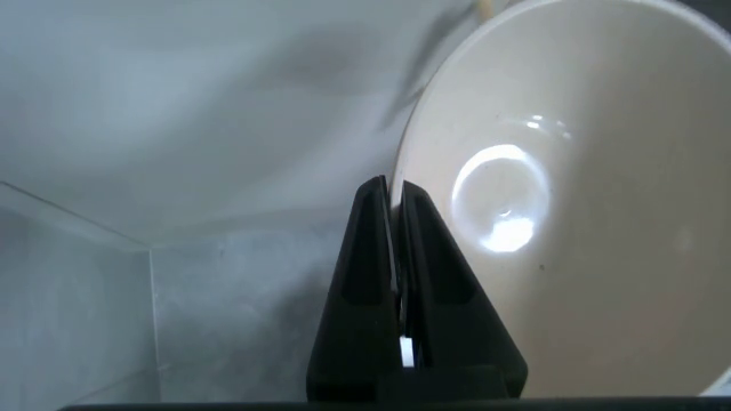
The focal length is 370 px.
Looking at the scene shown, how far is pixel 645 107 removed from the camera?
0.144 m

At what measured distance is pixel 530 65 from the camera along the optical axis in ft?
0.466

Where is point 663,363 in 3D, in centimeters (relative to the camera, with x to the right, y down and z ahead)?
(10.9, 5.6, 13.4)

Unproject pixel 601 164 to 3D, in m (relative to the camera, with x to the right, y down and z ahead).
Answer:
(0.103, -0.020, 0.161)

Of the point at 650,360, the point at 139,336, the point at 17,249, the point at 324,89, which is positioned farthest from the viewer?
the point at 139,336

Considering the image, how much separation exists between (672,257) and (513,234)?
2.35 inches

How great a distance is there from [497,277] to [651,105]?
91 millimetres

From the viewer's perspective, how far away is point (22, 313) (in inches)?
15.13

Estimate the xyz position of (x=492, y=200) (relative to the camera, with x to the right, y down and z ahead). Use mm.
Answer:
(58, -4, 168)

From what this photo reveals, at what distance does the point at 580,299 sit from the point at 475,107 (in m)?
0.094

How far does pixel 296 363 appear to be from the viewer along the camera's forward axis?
772 millimetres

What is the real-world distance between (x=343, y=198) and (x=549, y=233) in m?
0.419

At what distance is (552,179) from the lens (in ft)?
0.552

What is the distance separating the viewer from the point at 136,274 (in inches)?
26.59

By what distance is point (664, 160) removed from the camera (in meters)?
0.146

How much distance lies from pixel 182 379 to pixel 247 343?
0.135 meters

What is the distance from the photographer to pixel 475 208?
168 mm

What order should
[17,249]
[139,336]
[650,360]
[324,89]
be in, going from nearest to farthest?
[650,360] < [324,89] < [17,249] < [139,336]

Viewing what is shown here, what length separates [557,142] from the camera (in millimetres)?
164

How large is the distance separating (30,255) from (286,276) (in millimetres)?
463

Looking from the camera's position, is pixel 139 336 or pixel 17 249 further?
pixel 139 336

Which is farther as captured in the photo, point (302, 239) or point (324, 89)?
point (302, 239)

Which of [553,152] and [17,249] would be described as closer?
[553,152]
